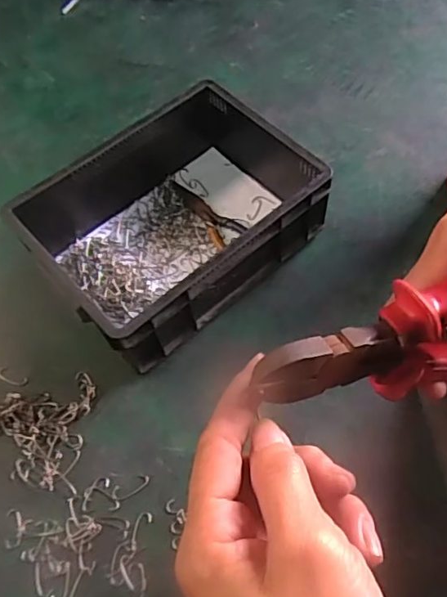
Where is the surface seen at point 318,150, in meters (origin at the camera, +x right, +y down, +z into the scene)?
(0.150, -0.227, 0.861)

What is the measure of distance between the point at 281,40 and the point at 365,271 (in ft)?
1.620

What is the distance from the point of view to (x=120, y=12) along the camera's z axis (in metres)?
1.075

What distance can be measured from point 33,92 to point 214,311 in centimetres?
55.2

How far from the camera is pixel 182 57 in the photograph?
39.23 inches

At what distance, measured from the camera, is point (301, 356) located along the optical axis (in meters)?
0.206

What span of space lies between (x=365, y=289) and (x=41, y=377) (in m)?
0.428

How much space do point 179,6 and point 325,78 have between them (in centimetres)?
34.3

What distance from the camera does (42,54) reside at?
3.383ft

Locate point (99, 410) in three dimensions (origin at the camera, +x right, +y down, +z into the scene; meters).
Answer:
(-0.145, 0.134, 0.679)

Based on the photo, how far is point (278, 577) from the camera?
16.2 cm

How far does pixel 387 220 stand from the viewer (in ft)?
2.563

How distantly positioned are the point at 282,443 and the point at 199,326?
0.510 metres

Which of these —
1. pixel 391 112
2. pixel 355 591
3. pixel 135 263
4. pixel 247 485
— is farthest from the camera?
pixel 391 112

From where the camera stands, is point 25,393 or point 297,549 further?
point 25,393

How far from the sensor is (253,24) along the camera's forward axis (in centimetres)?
103.2

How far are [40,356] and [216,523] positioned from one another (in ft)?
1.927

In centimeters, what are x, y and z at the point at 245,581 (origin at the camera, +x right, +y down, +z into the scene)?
(0.7, 8.6, 16.6)

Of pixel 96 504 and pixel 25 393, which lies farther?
pixel 25 393

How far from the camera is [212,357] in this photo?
699 millimetres

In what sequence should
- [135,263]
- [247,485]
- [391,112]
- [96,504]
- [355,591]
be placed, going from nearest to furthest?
[355,591] < [247,485] < [96,504] < [135,263] < [391,112]

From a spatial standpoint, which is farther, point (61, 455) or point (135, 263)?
point (135, 263)

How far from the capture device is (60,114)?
971 millimetres
